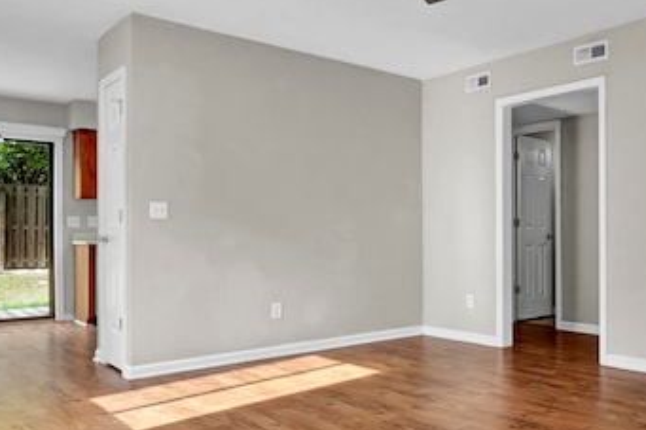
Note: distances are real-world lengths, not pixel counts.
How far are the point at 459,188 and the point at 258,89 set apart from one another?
2078 millimetres

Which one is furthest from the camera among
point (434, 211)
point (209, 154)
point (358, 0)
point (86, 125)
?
point (86, 125)

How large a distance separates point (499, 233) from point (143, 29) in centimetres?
332

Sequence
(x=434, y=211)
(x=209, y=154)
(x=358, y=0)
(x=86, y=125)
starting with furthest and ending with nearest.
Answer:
(x=86, y=125) → (x=434, y=211) → (x=209, y=154) → (x=358, y=0)

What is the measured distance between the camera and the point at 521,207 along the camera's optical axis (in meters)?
6.76

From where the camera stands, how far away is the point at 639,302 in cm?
412

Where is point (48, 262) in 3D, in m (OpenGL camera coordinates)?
(-3.38, -0.62, -8.39)

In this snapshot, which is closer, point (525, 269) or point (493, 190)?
point (493, 190)

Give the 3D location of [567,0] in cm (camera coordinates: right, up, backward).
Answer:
(166, 145, -392)

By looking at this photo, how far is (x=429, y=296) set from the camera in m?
6.11

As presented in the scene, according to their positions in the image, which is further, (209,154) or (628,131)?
(209,154)

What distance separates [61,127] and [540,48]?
5975 mm

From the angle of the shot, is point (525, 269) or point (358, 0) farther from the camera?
point (525, 269)

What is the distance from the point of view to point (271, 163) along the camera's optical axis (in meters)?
5.31

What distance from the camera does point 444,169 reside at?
5.98 m

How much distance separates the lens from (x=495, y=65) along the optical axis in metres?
5.42

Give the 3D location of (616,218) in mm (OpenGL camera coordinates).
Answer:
(2242, -26, -4302)

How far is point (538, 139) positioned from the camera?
7088 millimetres

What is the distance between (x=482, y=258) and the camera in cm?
553

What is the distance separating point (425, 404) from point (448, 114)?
327 cm

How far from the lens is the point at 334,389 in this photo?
4.06m

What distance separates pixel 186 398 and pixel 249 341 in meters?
1.16

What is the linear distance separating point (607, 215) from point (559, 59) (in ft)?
4.50
